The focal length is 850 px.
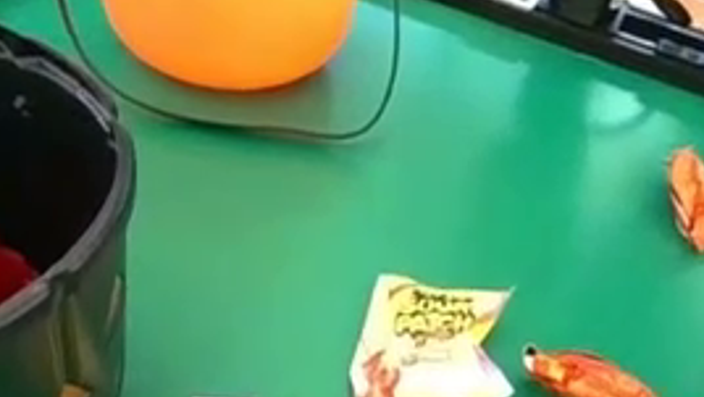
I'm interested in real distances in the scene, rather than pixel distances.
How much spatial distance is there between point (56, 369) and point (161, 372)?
0.12 metres

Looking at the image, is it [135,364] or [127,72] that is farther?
[127,72]

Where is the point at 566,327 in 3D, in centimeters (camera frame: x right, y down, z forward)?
(11.3, 6.8, 43.4)

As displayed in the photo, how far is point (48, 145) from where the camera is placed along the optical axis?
1.115 ft

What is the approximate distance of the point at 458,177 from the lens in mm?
518

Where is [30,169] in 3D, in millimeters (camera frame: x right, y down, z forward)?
(-124, -10, 352)

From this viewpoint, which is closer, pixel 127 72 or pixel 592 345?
pixel 592 345

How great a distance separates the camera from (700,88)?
628mm

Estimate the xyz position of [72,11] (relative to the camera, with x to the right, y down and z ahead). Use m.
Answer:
(-0.176, -0.117, 0.590)

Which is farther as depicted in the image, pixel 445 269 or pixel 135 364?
pixel 445 269

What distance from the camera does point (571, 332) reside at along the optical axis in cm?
43.1

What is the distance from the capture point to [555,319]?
0.44 meters

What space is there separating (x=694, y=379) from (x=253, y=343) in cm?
22.4

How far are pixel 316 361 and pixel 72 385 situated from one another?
5.55 inches

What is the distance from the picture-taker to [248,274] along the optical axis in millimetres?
436

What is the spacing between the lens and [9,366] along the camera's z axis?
0.798 ft

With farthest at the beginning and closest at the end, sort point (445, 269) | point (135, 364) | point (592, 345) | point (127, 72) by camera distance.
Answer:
point (127, 72), point (445, 269), point (592, 345), point (135, 364)

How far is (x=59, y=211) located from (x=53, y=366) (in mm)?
100

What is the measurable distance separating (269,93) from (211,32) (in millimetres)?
60

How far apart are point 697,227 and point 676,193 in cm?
2.9

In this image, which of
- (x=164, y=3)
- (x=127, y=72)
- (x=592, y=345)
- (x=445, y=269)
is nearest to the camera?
(x=592, y=345)

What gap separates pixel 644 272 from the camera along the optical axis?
0.47m

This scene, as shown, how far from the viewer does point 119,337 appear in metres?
0.31
